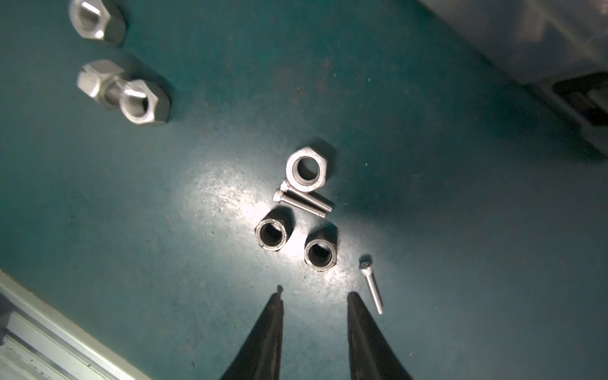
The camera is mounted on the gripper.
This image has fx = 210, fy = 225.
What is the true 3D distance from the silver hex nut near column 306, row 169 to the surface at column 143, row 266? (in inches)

That's roughly 6.0 inches.

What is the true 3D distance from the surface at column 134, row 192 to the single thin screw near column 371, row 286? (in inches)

That's roughly 7.3 inches.

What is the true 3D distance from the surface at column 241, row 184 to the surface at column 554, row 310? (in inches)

That's roughly 8.5 inches.

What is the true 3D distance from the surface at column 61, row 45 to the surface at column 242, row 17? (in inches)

That's roughly 5.3 inches.

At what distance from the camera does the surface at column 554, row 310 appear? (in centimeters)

Estimated at 13.4 centimeters.

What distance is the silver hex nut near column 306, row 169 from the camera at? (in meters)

Looks like 0.138 meters.

